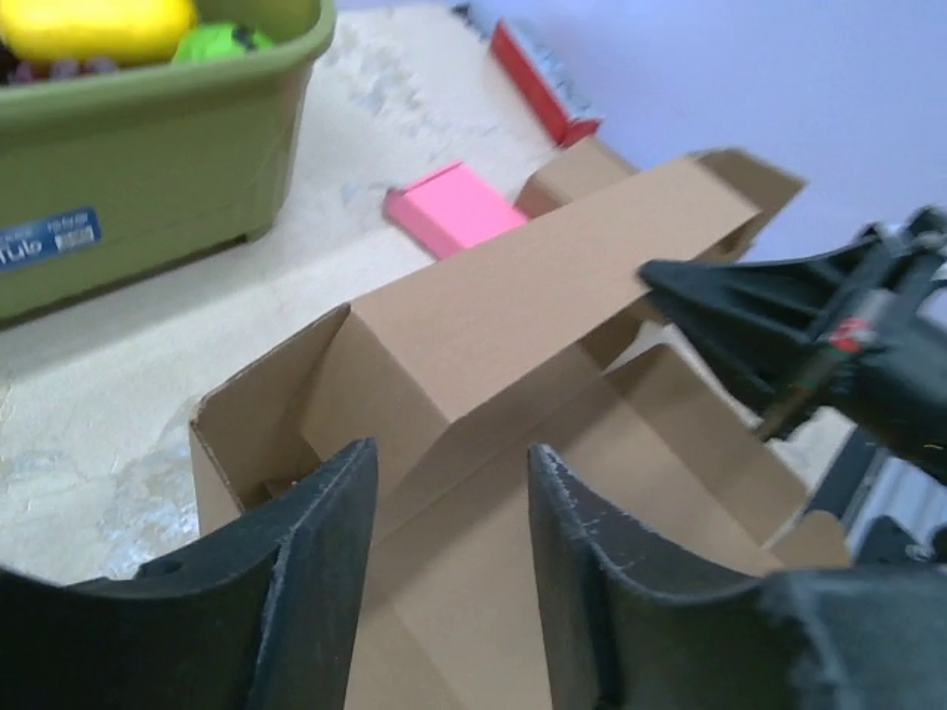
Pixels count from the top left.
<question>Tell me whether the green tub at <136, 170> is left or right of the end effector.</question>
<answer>left</answer>
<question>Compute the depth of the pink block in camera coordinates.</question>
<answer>489 mm</answer>
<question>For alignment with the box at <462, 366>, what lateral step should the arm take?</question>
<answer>1 mm to the right</answer>
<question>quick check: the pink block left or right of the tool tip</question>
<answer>left</answer>
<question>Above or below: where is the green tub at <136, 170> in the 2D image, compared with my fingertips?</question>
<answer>above</answer>
